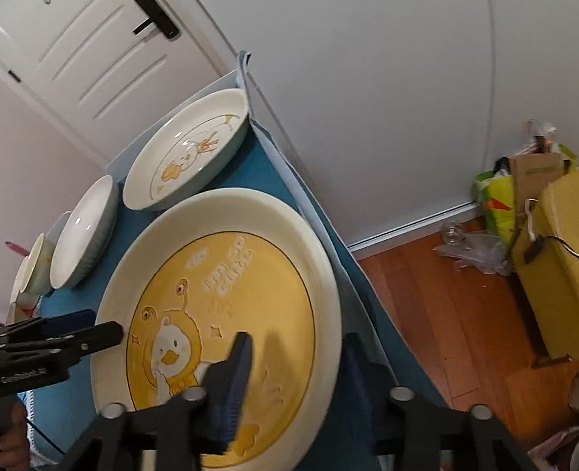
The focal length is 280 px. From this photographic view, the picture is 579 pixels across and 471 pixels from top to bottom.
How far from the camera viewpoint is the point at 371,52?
40.9 centimetres

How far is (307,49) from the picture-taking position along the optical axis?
1.321ft

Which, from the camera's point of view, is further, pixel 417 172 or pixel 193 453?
pixel 417 172

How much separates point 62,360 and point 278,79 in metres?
0.499

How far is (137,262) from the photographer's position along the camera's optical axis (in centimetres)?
19.8

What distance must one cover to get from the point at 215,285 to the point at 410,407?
139mm

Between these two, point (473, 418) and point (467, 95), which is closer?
point (473, 418)

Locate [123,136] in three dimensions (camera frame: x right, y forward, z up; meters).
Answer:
(-0.851, 1.194, 0.536)

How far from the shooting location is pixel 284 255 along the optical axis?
149mm

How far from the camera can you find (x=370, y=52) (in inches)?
16.09

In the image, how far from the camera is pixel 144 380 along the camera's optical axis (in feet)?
0.539

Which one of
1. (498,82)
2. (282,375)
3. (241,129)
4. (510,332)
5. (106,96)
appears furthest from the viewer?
(106,96)

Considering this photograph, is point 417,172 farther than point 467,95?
Yes

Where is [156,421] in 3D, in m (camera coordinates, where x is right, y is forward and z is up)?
(-0.040, 0.062, -0.054)

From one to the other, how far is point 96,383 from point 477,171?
88.9cm

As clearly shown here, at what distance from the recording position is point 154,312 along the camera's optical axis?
18.9 cm

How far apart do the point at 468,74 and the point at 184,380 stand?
682mm

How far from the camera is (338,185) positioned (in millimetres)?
666

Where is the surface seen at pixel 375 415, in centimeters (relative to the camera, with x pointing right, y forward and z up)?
(2.5, 6.5, -5.1)

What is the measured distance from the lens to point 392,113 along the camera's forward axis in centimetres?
51.5

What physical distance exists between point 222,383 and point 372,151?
0.602m

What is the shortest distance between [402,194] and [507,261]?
1.209ft

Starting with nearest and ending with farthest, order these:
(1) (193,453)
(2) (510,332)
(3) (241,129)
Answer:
(1) (193,453) → (3) (241,129) → (2) (510,332)
